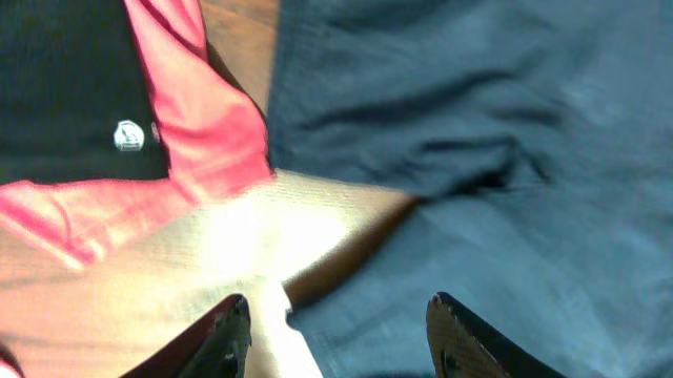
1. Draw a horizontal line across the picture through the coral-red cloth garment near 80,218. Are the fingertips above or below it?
below
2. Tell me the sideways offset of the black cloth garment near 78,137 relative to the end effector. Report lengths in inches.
6.7 in to the left
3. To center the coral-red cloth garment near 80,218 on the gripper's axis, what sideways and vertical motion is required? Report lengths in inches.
7.4 in to the left, 2.2 in down
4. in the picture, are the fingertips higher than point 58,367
yes
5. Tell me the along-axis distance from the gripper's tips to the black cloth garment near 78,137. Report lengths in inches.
5.6 in
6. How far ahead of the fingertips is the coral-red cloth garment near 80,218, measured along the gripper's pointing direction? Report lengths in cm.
14.0 cm
